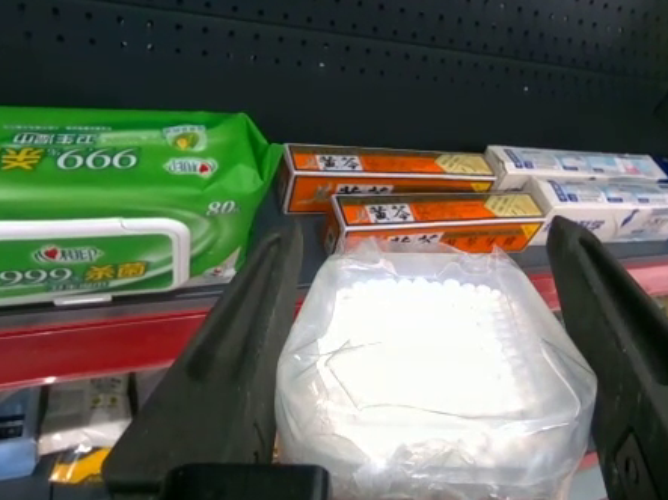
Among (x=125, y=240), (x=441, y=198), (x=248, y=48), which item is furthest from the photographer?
(x=248, y=48)

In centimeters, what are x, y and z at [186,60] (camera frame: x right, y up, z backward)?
(-14.8, 19.1, -52.1)

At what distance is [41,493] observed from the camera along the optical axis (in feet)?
2.014

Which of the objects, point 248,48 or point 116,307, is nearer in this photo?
point 116,307

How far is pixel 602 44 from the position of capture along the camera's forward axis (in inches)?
24.67

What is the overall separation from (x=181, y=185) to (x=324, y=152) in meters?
0.155

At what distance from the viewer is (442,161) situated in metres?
0.423

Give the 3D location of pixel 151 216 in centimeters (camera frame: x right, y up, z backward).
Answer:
(-9.2, 1.7, -26.4)

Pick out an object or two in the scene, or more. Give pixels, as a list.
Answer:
- clear plastic-wrapped white pack (430, 377)

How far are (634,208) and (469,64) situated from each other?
27.2 cm

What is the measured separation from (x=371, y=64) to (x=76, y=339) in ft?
1.367

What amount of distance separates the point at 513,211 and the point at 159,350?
287 millimetres

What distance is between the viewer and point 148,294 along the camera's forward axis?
321 mm

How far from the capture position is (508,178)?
43.3 cm

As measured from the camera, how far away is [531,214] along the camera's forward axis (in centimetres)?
40.8

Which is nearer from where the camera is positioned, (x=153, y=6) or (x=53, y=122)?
(x=53, y=122)

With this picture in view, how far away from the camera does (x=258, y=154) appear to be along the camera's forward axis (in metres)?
0.290

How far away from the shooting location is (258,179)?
0.908 feet
